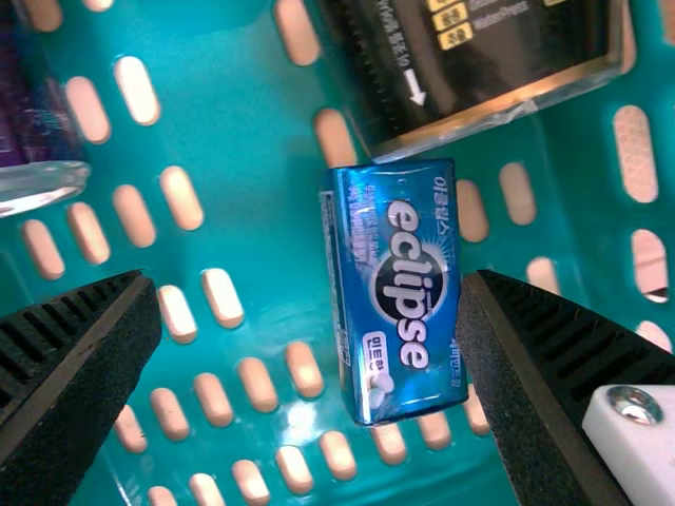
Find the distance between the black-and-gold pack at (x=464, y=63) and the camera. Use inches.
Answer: That's 3.0 in.
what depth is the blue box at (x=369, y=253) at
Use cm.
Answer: It's about 11.5 cm away.
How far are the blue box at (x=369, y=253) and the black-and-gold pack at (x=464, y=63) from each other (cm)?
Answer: I'd say 5.5 cm.
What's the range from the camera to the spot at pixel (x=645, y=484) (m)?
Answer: Looks like 0.052 m.
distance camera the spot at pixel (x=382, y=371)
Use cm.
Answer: The spot at pixel (x=382, y=371) sits about 11.9 cm away.
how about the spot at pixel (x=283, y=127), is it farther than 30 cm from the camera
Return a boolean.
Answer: false
